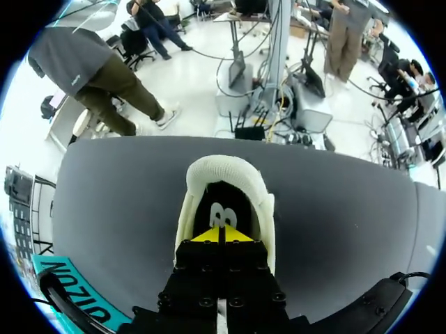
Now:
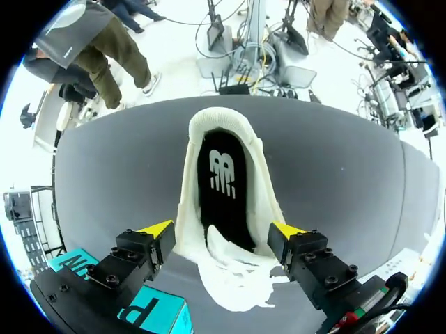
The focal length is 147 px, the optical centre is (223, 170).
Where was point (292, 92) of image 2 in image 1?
[307, 137]
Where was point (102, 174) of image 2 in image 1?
[101, 195]
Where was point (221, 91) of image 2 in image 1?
[236, 132]
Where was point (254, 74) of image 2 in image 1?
[271, 116]
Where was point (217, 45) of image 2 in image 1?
[237, 83]
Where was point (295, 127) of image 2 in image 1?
[309, 180]
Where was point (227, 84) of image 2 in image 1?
[243, 125]
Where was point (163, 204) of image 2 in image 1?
[155, 244]
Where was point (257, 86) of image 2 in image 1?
[273, 130]
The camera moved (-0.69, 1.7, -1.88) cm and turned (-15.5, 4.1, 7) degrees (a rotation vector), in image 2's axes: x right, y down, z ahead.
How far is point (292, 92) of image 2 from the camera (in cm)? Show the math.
In image 1: (307, 137)
Lens distortion: too large to triangulate
Estimated depth ~ 79.5 cm
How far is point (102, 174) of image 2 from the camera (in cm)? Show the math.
In image 1: (101, 195)
Lens distortion: too large to triangulate
Estimated depth ~ 24.1 cm
